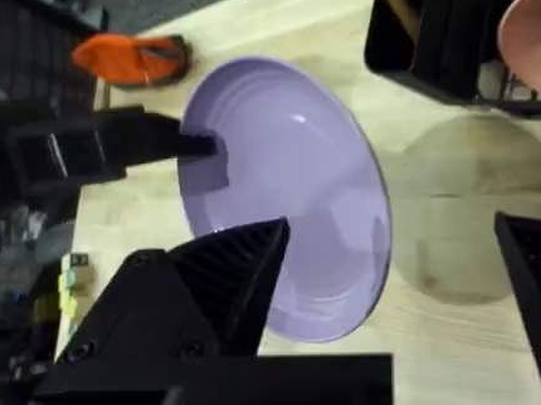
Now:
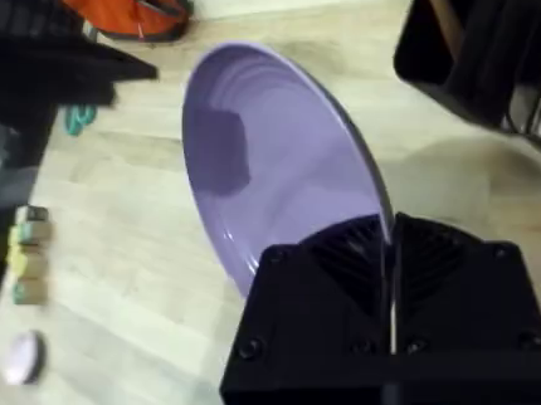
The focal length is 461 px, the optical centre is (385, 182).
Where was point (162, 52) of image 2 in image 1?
[169, 93]
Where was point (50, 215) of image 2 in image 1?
[91, 259]
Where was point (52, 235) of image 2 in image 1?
[94, 277]
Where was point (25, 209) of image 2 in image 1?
[68, 257]
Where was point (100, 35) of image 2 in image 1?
[112, 88]
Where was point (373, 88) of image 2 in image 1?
[361, 91]
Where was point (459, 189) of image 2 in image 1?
[450, 166]
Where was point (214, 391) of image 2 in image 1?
hidden
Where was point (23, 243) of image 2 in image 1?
[70, 287]
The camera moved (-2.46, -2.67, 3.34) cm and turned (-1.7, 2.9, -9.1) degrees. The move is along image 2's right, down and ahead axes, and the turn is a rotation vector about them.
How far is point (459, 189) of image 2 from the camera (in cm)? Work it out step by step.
In image 1: (450, 166)
Lens distortion: small
Without the rotation = (450, 166) rotated by (1.7, -2.9, 9.1) degrees = (429, 161)
Parallax in x = 429 - 459 = -30 px
Pixels from centre = 429 - 385 = 44 px
Depth = (focal length × move right - pixels from centre × move ahead) / parallax = (461 × (-2.46) - 44 × 3.34) / (-30) = (-1134.06 - 146.96) / (-30) = -1281.02 / (-30) = 42.7 cm
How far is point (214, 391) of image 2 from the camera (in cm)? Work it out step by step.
In image 1: hidden, so can't triangulate
Depth by eye ≈ 51.8 cm
